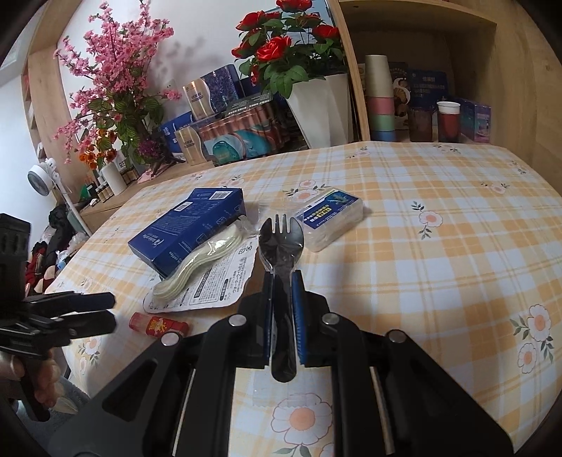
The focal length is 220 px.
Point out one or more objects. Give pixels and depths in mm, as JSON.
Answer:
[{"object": "blue label", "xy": [327, 215], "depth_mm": 214}, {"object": "black plastic spork", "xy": [281, 243], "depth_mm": 141}, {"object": "yellow plaid floral cloth", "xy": [439, 281], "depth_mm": 144}]

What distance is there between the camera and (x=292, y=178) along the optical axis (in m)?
0.373

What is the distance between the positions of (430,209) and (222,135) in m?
0.512

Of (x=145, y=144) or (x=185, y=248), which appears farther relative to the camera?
(x=145, y=144)

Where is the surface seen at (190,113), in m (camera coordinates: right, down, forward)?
(-0.396, -0.487, 0.795)

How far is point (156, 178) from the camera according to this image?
905 millimetres

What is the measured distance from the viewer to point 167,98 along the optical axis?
753 millimetres

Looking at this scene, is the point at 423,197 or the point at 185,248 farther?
the point at 423,197

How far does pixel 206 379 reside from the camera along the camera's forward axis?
0.157ft

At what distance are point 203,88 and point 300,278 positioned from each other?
2.587 feet

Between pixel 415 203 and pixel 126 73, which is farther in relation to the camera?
pixel 126 73

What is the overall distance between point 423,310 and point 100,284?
446 mm

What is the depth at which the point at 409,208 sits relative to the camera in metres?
0.230

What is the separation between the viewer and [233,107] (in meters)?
0.643

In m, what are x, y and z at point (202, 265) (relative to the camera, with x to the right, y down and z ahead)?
(-0.080, 0.040, 0.204)

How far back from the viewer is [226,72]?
583 mm

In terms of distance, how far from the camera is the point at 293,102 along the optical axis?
45.1 cm

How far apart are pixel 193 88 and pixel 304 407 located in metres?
0.885
